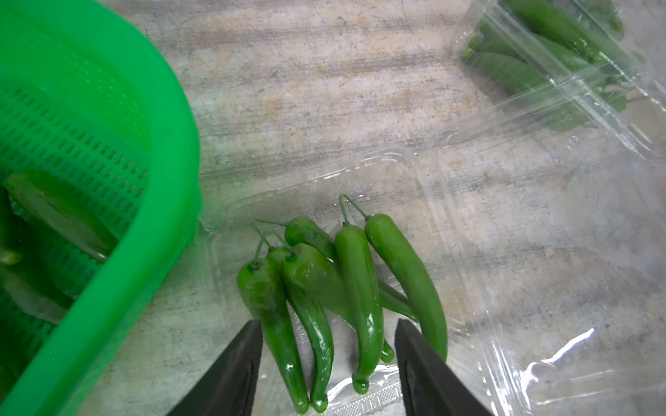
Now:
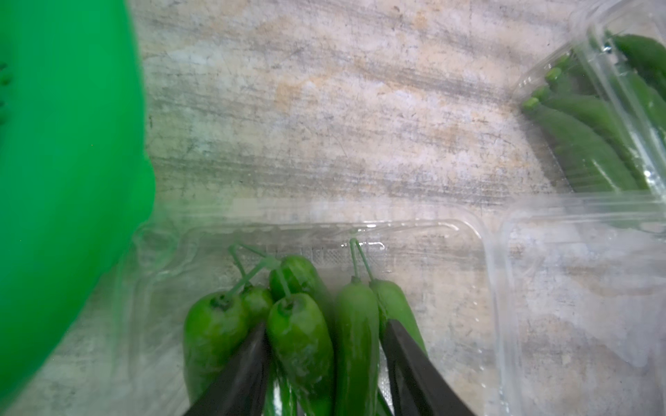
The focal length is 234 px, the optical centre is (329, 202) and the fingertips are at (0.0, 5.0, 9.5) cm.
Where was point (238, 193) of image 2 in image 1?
[253, 183]
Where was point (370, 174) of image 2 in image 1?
[347, 146]
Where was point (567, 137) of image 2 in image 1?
[498, 71]
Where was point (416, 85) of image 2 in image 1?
[368, 69]
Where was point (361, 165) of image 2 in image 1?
[338, 142]
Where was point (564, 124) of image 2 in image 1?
[490, 61]
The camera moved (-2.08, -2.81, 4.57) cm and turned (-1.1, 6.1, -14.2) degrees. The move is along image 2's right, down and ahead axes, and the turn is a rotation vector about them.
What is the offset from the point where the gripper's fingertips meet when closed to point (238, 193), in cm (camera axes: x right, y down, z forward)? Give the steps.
Same point in image 1: (253, 183)
Lens distortion: small
Corrected for the turn = (253, 183) rotated by (1.1, -6.1, 14.2) degrees = (232, 156)
Parallax in y = 156 − 193 = -37 px
Pixels from centre = 156 − 202 = -46 px
Depth = (focal length × move down − pixels from centre × move ahead) ÷ parallax = (234 × (-2.81) − (-46) × 4.57) ÷ (-37) = (-657.54 − (-210.22)) ÷ (-37) = -447.32 ÷ (-37) = 12.1 cm
Right of the camera = (x − centre x) × depth ÷ focal length = (238 − 329) × 12.1 ÷ 234 = -4.7 cm
Down from the camera = (y − centre y) × depth ÷ focal length = (193 − 202) × 12.1 ÷ 234 = -0.5 cm
Offset = (right, down, depth) − fingertips = (-4.7, -0.5, 12.1) − (0.0, 5.0, 9.5) = (-4.7, -5.5, 2.6) cm
Would the fingertips close on that exact spot? no
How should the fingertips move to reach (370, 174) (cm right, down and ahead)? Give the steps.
Same point in image 1: (347, 146)
Lens distortion: small
Corrected for the turn = (347, 146) rotated by (1.1, -6.1, 14.2) degrees = (336, 145)
Parallax in x = 336 − 370 = -34 px
Pixels from centre = 336 − 329 = 7 px
Depth = (focal length × move right − pixels from centre × move ahead) ÷ parallax = (234 × (-2.08) − 7 × 4.57) ÷ (-34) = (-486.72 − 31.99) ÷ (-34) = -518.71 ÷ (-34) = 15.3 cm
Right of the camera = (x − centre x) × depth ÷ focal length = (370 − 329) × 15.3 ÷ 234 = 2.7 cm
Down from the camera = (y − centre y) × depth ÷ focal length = (174 − 202) × 15.3 ÷ 234 = -1.8 cm
Offset = (right, down, depth) − fingertips = (2.7, -1.8, 15.3) − (0.0, 5.0, 9.5) = (2.7, -6.8, 5.8) cm
Would the fingertips close on that exact spot? no
